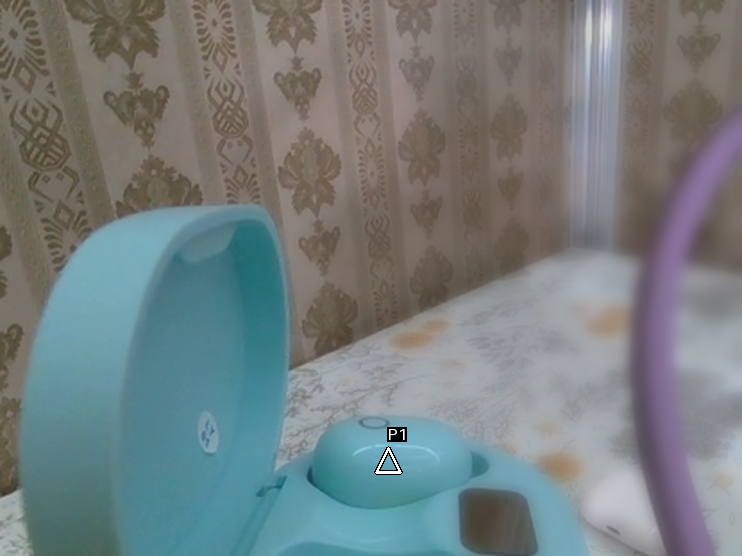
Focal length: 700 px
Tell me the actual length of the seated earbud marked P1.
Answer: 0.8 inches
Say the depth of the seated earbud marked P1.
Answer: 3.4 inches
